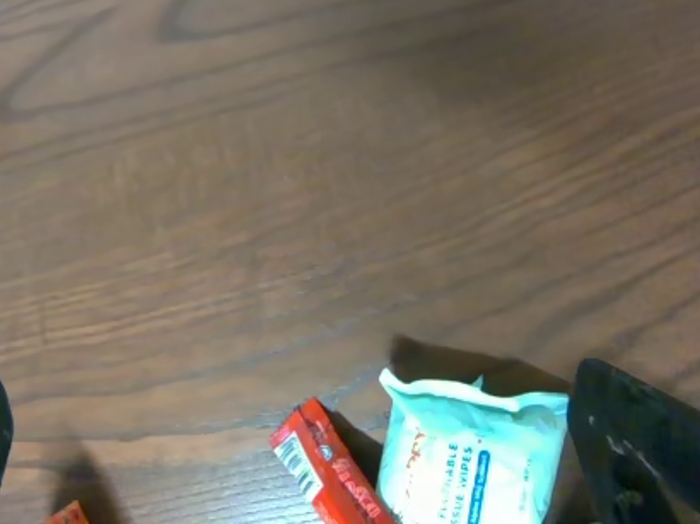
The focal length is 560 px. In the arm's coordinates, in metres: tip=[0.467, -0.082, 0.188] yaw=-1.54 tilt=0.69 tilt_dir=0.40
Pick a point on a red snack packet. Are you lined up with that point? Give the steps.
Red snack packet: pixel (304, 441)
Going straight down, the gripper lands at: (389, 360)
Gap right in the image ≈ -0.041 m
Gap up in the image ≈ -0.040 m
Image right, in the arm's axes = (cos(yaw), sin(yaw)) = (cos(-1.54), sin(-1.54)) = (0.031, -1.000)
Image up, in the arm's axes = (-sin(yaw), cos(yaw)) = (1.000, 0.031)
Move = gap right × image right + gap up × image up = -0.041 × (0.031, -1.000) + (-0.040) × (1.000, 0.031) = (-0.041, 0.040) m
Goal = tip + move = (0.467, -0.082) + (-0.041, 0.040) = (0.426, -0.042) m
Distance to move = √((-0.041)² + 0.040²) = 0.057 m
Lined up (within 0.02 m)? 0.057 ≥ 0.02, so no
